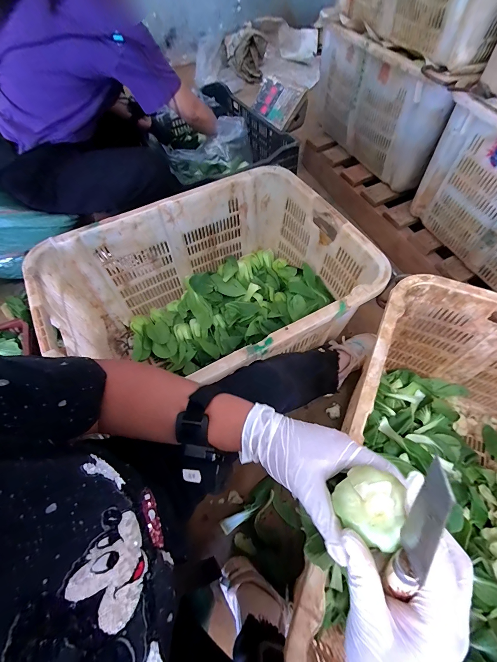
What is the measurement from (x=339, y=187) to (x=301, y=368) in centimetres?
93.7

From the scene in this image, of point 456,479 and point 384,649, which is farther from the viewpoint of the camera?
point 456,479

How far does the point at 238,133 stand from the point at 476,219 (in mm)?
800

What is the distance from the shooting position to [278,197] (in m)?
0.859

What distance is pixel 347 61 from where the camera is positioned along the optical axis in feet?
3.384

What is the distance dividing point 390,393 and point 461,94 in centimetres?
73.8

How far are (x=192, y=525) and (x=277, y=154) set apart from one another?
3.402 ft

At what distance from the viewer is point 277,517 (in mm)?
693

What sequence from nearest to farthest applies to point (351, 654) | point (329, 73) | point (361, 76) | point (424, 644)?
point (424, 644)
point (351, 654)
point (361, 76)
point (329, 73)

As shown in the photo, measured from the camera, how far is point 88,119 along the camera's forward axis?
0.819 meters

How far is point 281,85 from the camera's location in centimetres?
101.6

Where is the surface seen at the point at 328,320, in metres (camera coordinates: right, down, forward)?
(0.151, -0.020, 0.559)

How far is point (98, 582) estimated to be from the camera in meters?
0.209

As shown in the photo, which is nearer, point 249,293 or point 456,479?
point 456,479

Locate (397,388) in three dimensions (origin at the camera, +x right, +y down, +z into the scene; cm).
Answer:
(40.0, 15.5, 79.4)

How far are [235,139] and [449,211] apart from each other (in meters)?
0.733

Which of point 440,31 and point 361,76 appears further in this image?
point 361,76

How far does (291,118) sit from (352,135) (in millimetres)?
296

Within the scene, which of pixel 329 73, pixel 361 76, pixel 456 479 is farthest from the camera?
pixel 329 73

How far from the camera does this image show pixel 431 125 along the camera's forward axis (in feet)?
2.820

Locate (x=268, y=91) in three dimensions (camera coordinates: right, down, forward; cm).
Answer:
(7.1, -83.5, 102.7)

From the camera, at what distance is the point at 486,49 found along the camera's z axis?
71.3 cm

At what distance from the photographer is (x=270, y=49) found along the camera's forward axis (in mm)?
1914
